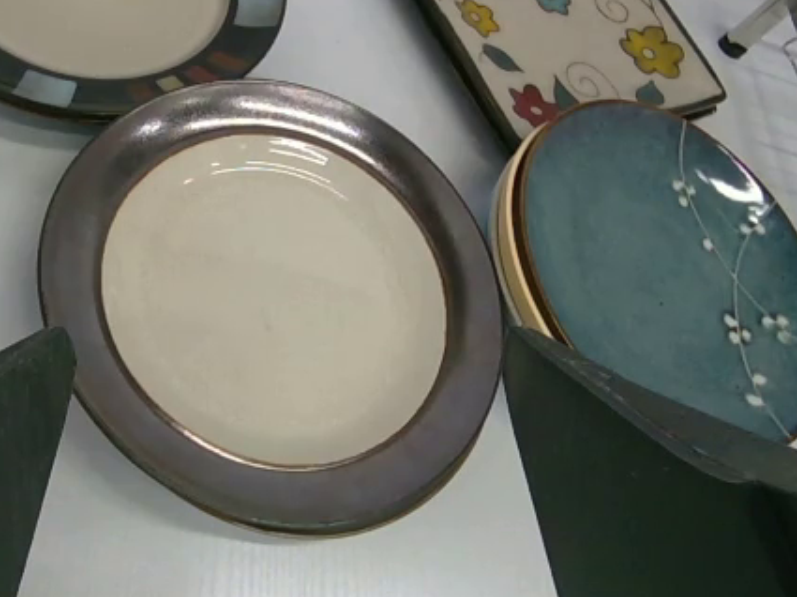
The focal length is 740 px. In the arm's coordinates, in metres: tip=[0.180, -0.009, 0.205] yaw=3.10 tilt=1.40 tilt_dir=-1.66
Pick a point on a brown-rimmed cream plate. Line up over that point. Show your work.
Brown-rimmed cream plate: pixel (265, 275)
Spot straight below the gripper: (181, 493)
Error right in the image: about 0.036 m
Error up in the image: about 0.110 m
Image right, in the arm's axes = (cos(yaw), sin(yaw)) = (cos(3.10), sin(3.10)) = (-0.999, 0.042)
Image up, in the arm's axes = (-sin(yaw), cos(yaw)) = (-0.042, -0.999)
Move = error right * image right + error up * image up = 0.036 * (-0.999, 0.042) + 0.110 * (-0.042, -0.999) = (-0.041, -0.108) m
Target = tip + move = (0.180, -0.009) + (-0.041, -0.108) = (0.139, -0.117) m
Length of the move = sqrt((-0.041)^2 + (-0.108)^2) = 0.116 m
Lined up before the move (within 0.02 m)? 0.116 >= 0.02, so no
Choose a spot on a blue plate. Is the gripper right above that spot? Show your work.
Blue plate: pixel (670, 265)
Spot straight below the gripper: (181, 493)
Error right in the image: about 0.275 m
Error up in the image: about 0.144 m
Image right, in the arm's axes = (cos(yaw), sin(yaw)) = (cos(3.10), sin(3.10)) = (-0.999, 0.042)
Image up, in the arm's axes = (-sin(yaw), cos(yaw)) = (-0.042, -0.999)
Move = error right * image right + error up * image up = 0.275 * (-0.999, 0.042) + 0.144 * (-0.042, -0.999) = (-0.281, -0.132) m
Target = tip + move = (0.180, -0.009) + (-0.281, -0.132) = (-0.101, -0.141) m
Length of the move = sqrt((-0.281)^2 + (-0.132)^2) = 0.310 m
Lined up (within 0.02 m)? 0.310 >= 0.02, so no
